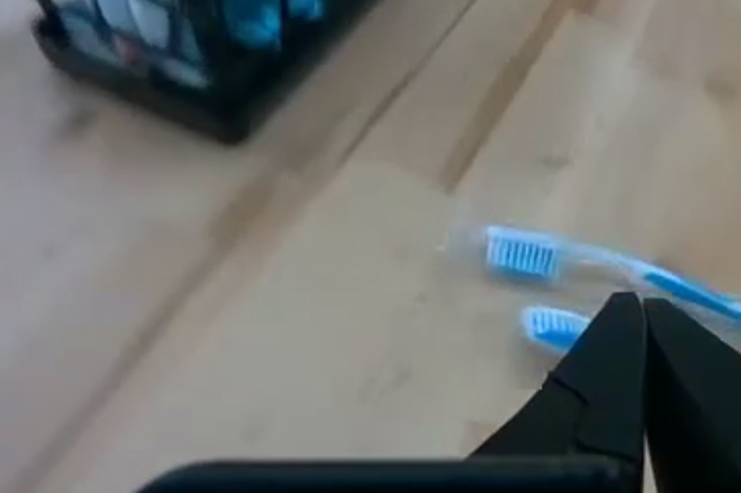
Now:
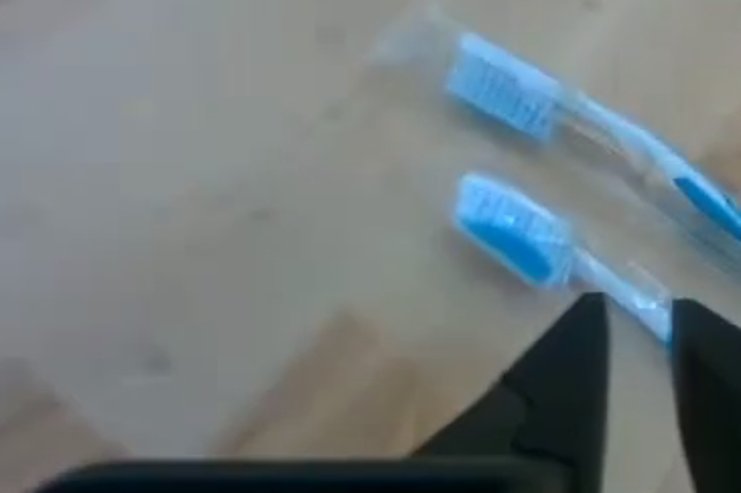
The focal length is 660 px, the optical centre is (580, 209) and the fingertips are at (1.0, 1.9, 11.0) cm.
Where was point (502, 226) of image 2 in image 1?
[558, 331]
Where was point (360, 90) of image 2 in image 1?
[431, 281]
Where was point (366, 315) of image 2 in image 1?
[490, 416]
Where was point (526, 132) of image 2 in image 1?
[545, 275]
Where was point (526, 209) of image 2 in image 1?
[568, 318]
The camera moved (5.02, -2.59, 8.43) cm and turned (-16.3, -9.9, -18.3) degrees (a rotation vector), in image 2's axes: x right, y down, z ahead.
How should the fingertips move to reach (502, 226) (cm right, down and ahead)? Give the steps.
Match in image 1: (558, 331)
Lens distortion: small
With the camera's turn undone = (558, 331) rotated by (16.3, 9.9, 18.3) degrees = (664, 150)
Shift in x = 664 - 502 = 162 px
Pixels from centre = 664 - 580 = 84 px
Depth = (focal length * move right - pixels from centre * move ahead) / shift = (660 * 5.02 - 84 * 8.43) / 162 = (3313.2 - 708.12) / 162 = 2605.08 / 162 = 16.1 cm
Right of the camera = (x - centre x) * depth / focal length = (502 - 580) * 16.1 / 660 = -1.9 cm
Down from the camera = (y - centre y) * depth / focal length = (226 - 209) * 16.1 / 660 = 0.4 cm
Offset = (right, down, depth) - fingertips = (-1.9, 0.4, 16.1) - (1.0, 1.9, 11.0) = (-2.9, -1.5, 5.1) cm
Between the fingers? no
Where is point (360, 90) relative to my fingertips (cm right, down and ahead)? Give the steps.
Match in image 1: (431, 281)
Lens distortion: small
With the camera's turn undone = (431, 281) rotated by (16.3, 9.9, 18.3) degrees = (560, 63)
Shift in x = 560 - 360 = 200 px
Pixels from centre = 560 - 580 = -20 px
Depth = (focal length * move right - pixels from centre * move ahead) / shift = (660 * 5.02 - (-20) * 8.43) / 200 = (3313.2 - (-168.6)) / 200 = 3481.8 / 200 = 17.4 cm
Right of the camera = (x - centre x) * depth / focal length = (360 - 580) * 17.4 / 660 = -5.8 cm
Down from the camera = (y - centre y) * depth / focal length = (90 - 209) * 17.4 / 660 = -3.1 cm
Offset = (right, down, depth) - fingertips = (-5.8, -3.1, 17.4) - (1.0, 1.9, 11.0) = (-6.8, -5.0, 6.4) cm
Between the fingers? no
